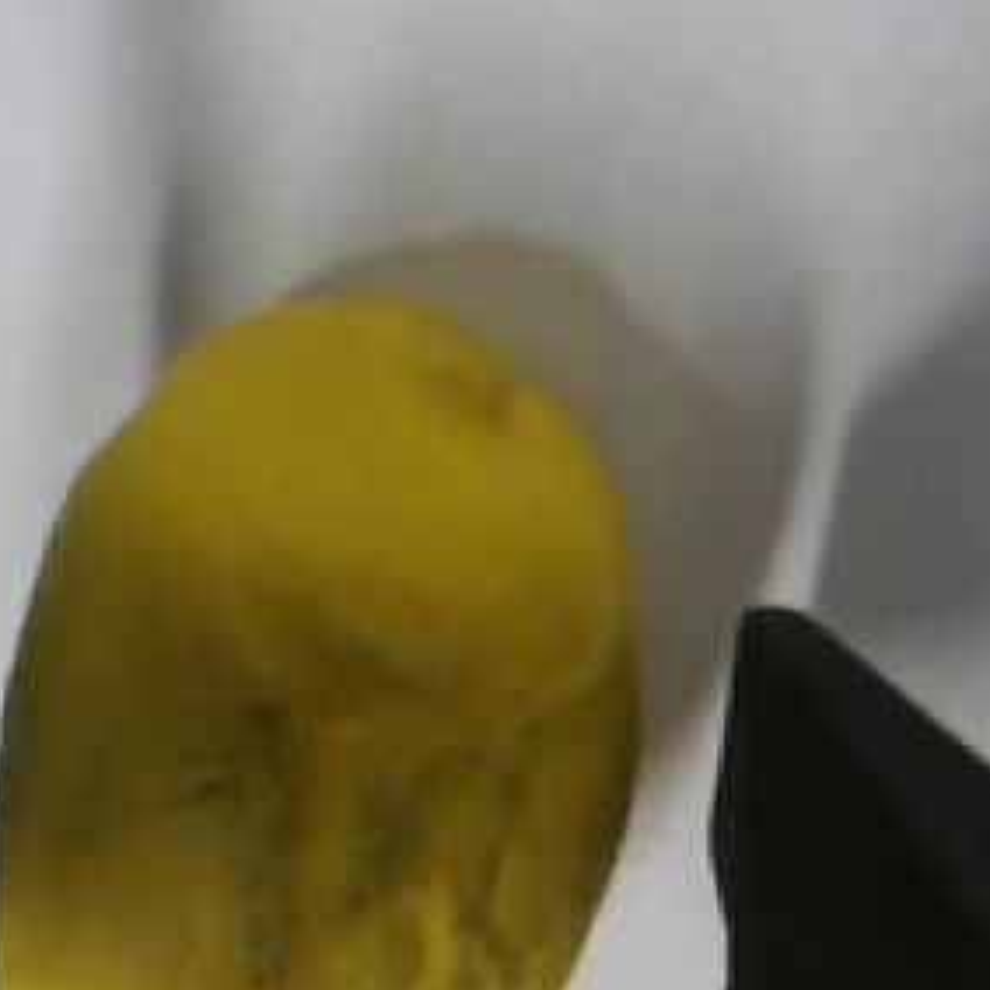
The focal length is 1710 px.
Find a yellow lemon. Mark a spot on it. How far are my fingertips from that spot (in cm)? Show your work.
Where the fingertips would meet: pixel (281, 734), depth ≈ 12.1 cm
Yellow lemon: pixel (327, 701), depth ≈ 9.5 cm
Forward = object depth − fingertip depth = 9.5 − 12.1 = -2.6 cm
Right of the fingertips ≈ 0.3 cm
Down from the fingertips ≈ -0.7 cm
Straight-line distance = √(forward² + right² + down²) = √((-2.6)² + 0.3² + (-0.7)²) = 2.7 cm
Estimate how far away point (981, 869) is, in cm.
8.5
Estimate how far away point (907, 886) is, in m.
0.088
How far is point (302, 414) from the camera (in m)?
0.102
